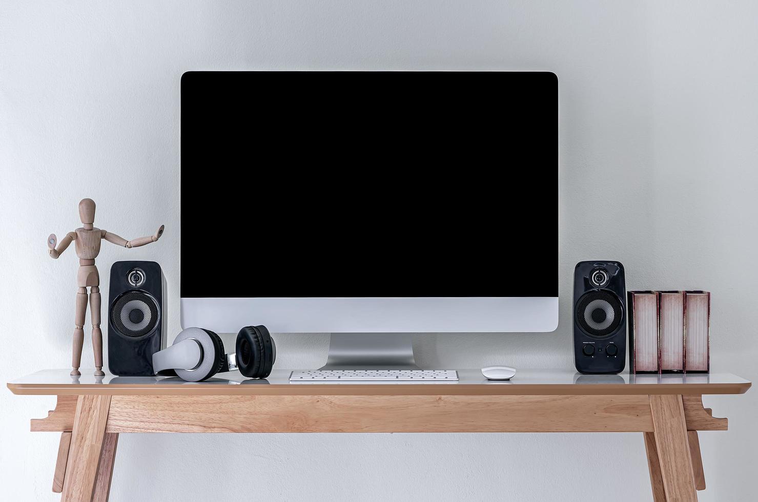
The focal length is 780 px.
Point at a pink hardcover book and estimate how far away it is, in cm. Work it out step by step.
Position in the image: (696, 332)
Edge pixels: (696, 291), (696, 372)
Span in pixels = 372 - 291 = 81 px
Actual span ≈ 13.9 cm
Depth = focal length × actual span / span in pixels = 780 × 13.9 / 81 = 133.9 cm
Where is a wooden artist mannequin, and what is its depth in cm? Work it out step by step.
Position in the image: (90, 277)
Edge pixels: (80, 374), (93, 201)
Span in pixels = √((93 - 80)² + (374 - 201)²) = 173 px
Actual span ≈ 30.1 cm
Depth = focal length × actual span / span in pixels = 780 × 30.1 / 173 = 135.7 cm
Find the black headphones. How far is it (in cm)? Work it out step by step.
Position in the image: (213, 356)
Edge pixels: (152, 359), (275, 351)
Span in pixels = √((275 - 152)² + (359 - 351)²) = 123 px
Actual span ≈ 20.1 cm
Depth = focal length × actual span / span in pixels = 780 × 20.1 / 123 = 127.5 cm
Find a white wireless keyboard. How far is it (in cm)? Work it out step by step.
Position in the image: (374, 375)
Edge pixels: (289, 375), (456, 374)
Span in pixels = √((456 - 289)² + (375 - 374)²) = 167 px
Actual span ≈ 27.1 cm
Depth = focal length × actual span / span in pixels = 780 × 27.1 / 167 = 126.6 cm
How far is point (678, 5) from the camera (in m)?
1.515
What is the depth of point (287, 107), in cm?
139.0
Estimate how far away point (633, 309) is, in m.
1.355
